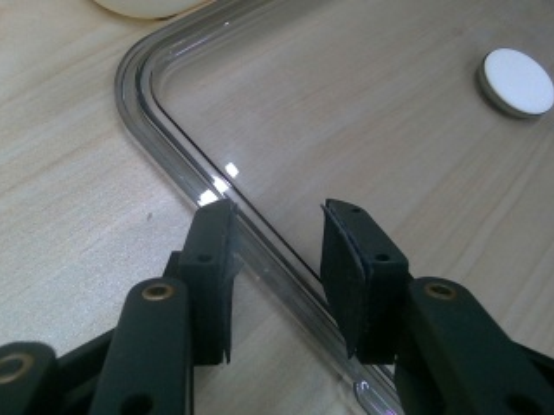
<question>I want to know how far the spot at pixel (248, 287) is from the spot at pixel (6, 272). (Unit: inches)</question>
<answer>2.6 inches.</answer>
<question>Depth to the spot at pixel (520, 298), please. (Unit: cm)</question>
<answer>14.1 centimetres.</answer>
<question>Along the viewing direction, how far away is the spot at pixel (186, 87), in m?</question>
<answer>0.134 metres.</answer>
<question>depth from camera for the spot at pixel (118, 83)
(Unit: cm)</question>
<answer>12.6 centimetres.</answer>
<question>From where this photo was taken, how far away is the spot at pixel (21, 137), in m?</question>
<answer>0.109 metres.</answer>
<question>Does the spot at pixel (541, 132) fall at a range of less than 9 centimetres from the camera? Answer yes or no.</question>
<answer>No.</answer>
